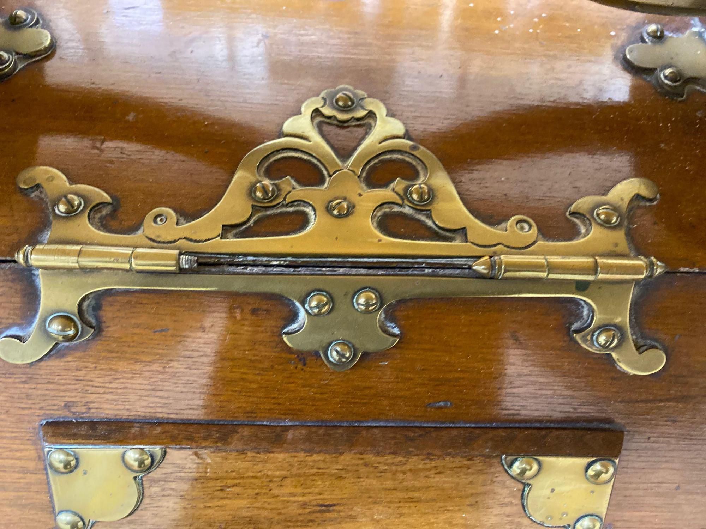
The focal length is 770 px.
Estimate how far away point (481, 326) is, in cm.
21.9
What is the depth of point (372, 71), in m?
0.235
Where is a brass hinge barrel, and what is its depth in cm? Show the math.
Location: (568, 268)
Endpoints: (472, 266), (665, 268)
Apparent size = sqrt((665 - 472)^2 + (268 - 266)^2) = 193 px
True size: about 5.3 cm
Depth = focal length * true size / apparent size = 770 * 5.3 / 193 = 21.1 cm
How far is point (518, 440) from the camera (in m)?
0.224
